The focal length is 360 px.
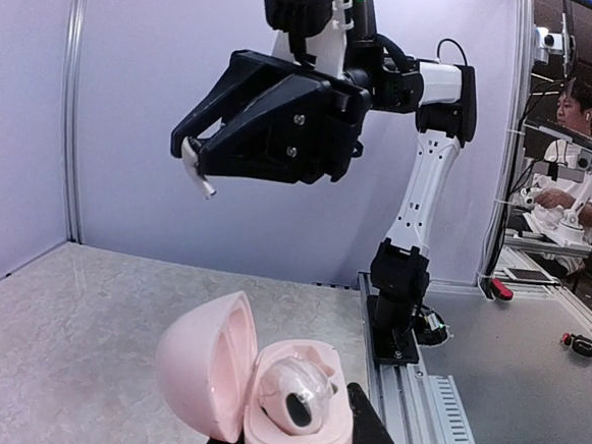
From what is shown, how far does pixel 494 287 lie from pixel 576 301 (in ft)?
0.841

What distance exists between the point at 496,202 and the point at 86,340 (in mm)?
817

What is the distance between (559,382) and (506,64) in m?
0.620

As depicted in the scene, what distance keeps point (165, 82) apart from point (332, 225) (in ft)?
1.581

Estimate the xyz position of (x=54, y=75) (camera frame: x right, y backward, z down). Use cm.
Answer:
(-57.0, -66.9, -34.5)

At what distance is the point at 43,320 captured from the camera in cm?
47.2

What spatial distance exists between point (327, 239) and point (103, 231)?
1.855 ft

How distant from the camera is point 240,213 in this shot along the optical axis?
78.0cm

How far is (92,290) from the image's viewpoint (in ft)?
1.928

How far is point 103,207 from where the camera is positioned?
2.677 ft

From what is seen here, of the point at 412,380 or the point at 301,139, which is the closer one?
the point at 301,139

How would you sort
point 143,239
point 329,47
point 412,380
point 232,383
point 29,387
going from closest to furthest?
1. point 232,383
2. point 329,47
3. point 29,387
4. point 412,380
5. point 143,239

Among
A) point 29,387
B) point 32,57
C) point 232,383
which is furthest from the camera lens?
point 32,57

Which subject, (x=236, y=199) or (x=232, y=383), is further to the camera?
(x=236, y=199)

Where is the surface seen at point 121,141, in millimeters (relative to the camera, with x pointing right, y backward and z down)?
(-407, -761, -189)

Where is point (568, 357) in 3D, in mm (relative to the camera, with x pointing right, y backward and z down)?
(489, -485, 244)

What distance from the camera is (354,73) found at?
0.274 metres

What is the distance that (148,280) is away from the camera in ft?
2.157

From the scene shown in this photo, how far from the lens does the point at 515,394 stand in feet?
1.355

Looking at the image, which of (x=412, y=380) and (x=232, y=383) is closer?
(x=232, y=383)

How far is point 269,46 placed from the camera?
0.672 metres

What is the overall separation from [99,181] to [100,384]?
0.571m

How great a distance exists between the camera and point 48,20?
23.35 inches
